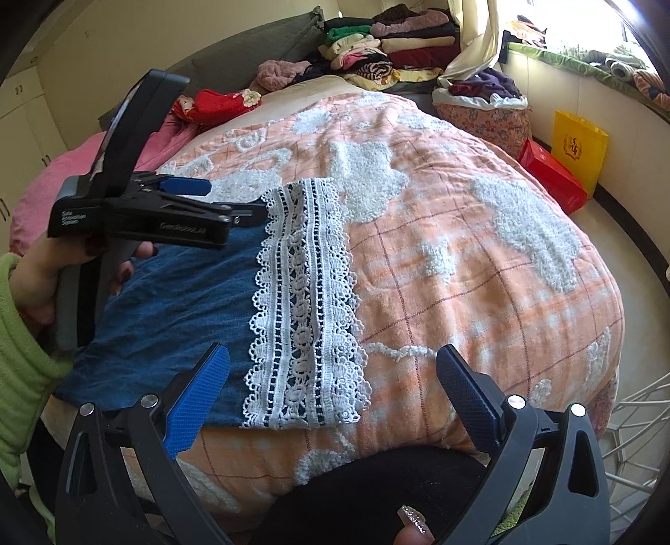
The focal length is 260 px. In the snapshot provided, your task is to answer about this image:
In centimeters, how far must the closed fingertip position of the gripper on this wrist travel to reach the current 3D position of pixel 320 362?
1.4

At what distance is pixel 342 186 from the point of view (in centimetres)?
25.6

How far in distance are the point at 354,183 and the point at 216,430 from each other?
254 mm

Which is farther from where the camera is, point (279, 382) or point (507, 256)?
point (507, 256)

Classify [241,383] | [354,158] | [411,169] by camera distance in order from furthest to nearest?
[354,158], [411,169], [241,383]

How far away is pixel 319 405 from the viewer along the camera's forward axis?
0.384 feet

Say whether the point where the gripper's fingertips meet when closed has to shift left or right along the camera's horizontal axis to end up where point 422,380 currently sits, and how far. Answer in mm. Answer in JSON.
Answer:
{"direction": "right", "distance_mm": 51}

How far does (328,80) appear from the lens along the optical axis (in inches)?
42.05

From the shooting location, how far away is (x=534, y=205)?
185 mm

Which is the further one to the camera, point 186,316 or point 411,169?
point 411,169

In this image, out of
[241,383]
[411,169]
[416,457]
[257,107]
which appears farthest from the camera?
[257,107]

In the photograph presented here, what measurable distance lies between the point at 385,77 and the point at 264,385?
1.637 m

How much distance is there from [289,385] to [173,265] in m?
0.174

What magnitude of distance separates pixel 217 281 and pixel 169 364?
8.1 centimetres

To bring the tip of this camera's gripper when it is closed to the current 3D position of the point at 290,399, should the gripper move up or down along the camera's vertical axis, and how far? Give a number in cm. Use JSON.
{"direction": "down", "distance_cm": 3.1}

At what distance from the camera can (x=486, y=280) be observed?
0.518 ft

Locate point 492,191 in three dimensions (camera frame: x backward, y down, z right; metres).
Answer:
(-0.208, -0.083, 0.158)

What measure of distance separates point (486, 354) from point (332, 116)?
53.1 cm

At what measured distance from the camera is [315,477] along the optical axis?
5.04 inches

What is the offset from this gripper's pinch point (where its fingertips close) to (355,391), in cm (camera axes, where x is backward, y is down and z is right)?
(-0.4, 2.8, 1.2)

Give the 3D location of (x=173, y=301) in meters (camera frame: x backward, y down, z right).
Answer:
(-0.205, 0.024, -0.147)

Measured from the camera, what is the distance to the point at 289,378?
0.463 ft

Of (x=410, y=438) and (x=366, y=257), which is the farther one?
(x=366, y=257)

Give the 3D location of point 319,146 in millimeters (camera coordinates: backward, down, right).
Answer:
(-346, -190, -19)

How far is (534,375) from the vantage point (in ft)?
0.377

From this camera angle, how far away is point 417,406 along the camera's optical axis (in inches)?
5.11

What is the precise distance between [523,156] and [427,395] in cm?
122.0
